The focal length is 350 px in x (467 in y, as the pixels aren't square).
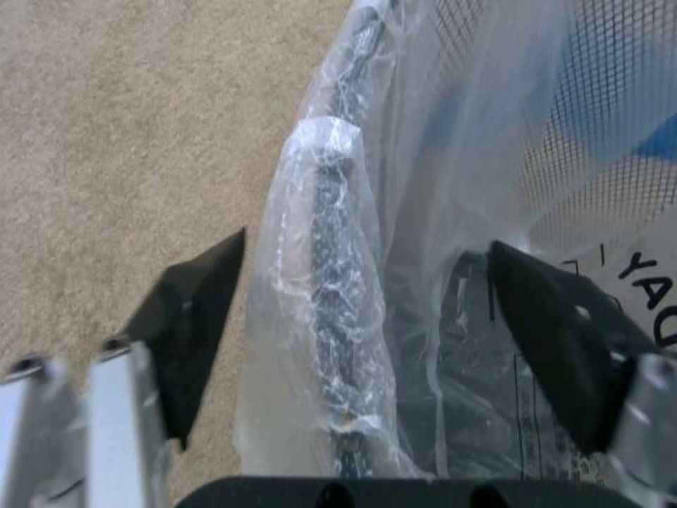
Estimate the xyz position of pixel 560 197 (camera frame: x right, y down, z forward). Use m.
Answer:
(0.145, -0.029, 0.223)

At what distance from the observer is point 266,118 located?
0.391 meters

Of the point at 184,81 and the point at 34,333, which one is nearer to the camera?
the point at 34,333

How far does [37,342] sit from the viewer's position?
1.071ft

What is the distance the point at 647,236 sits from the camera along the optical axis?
0.667 ft

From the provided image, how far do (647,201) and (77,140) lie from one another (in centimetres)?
51.9

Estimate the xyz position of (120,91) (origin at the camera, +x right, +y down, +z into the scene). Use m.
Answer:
(-0.261, -0.147, 0.400)

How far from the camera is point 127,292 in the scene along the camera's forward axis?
339 mm

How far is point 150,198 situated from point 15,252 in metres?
0.144

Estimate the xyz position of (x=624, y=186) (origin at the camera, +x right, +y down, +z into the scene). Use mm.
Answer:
(169, -31, 200)

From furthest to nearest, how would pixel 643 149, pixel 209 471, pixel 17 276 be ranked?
pixel 17 276, pixel 209 471, pixel 643 149

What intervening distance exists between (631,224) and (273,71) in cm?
36.1

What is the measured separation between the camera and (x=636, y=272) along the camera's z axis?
0.213m

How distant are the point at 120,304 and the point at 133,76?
213 millimetres

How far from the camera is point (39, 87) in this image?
0.401m

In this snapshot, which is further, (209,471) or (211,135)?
(211,135)

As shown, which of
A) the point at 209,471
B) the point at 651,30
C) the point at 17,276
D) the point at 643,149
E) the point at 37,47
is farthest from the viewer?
the point at 37,47

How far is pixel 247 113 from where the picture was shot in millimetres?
393

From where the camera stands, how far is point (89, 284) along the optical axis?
1.118 feet

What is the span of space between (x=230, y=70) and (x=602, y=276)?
1.316 feet

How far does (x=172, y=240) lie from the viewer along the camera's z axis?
353mm

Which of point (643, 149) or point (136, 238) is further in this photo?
point (136, 238)

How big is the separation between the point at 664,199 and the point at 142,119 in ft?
1.534
